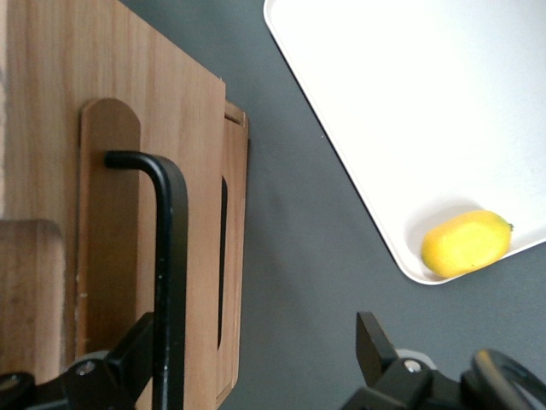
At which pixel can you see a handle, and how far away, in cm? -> (169, 256), 11.9 centimeters
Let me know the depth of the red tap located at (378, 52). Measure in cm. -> I don't see any red tap in this image.
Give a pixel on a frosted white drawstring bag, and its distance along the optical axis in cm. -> This photo doesn't show any frosted white drawstring bag.
